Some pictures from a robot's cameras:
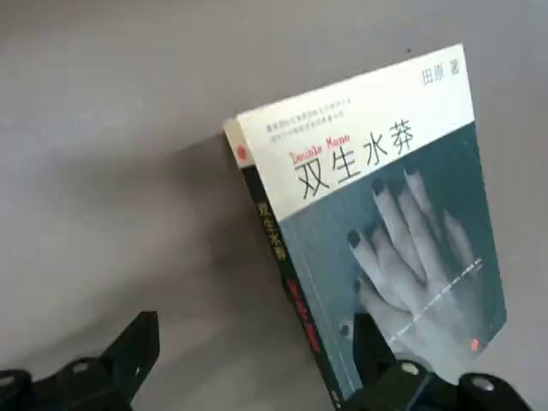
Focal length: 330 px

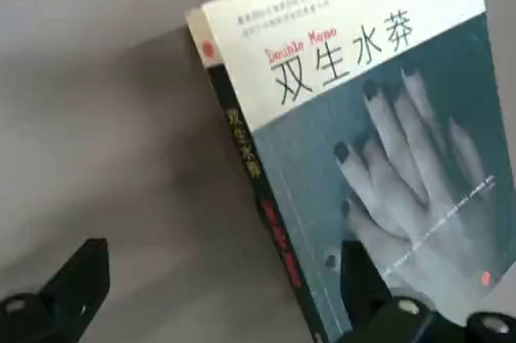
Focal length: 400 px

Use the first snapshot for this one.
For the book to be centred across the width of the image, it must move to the left.
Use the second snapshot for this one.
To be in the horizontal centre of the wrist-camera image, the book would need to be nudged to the left.
